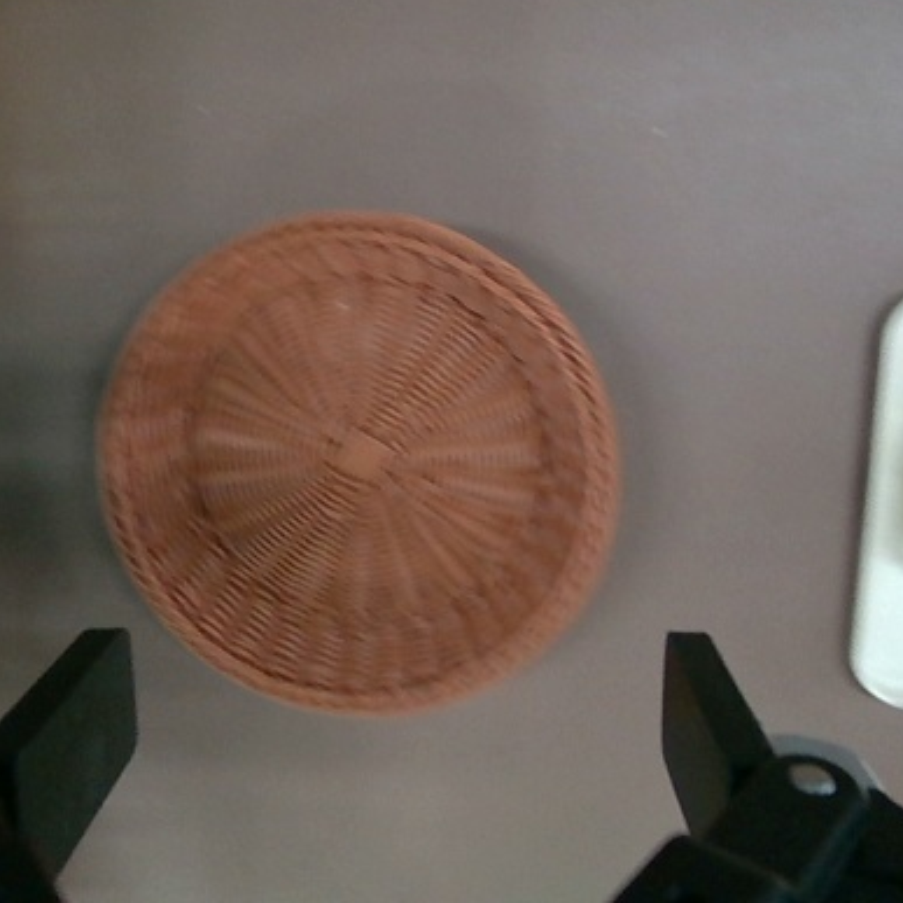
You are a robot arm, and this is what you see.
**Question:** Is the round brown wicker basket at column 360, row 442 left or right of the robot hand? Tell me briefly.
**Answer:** Left, I think.

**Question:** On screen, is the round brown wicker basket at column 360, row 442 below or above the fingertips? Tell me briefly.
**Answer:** The round brown wicker basket at column 360, row 442 appears above the fingertips in the image.

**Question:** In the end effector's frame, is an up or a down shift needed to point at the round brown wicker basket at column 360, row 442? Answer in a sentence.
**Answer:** Go down.

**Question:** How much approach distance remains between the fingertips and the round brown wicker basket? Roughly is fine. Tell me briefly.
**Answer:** Around 38 centimeters to go.

